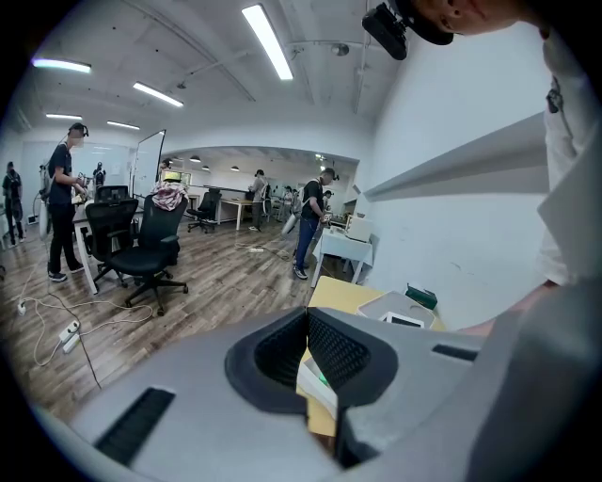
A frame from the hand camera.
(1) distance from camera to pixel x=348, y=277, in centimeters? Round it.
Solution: That's 221 centimeters.
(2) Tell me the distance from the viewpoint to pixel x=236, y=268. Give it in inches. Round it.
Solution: It's roughly 72 inches from the lens.
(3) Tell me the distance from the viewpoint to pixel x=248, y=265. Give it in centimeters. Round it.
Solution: Close to 199 centimeters.
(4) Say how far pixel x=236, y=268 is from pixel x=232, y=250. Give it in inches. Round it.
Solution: They're about 23 inches apart.
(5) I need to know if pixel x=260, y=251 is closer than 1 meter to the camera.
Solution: No
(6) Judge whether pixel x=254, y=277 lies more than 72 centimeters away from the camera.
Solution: Yes
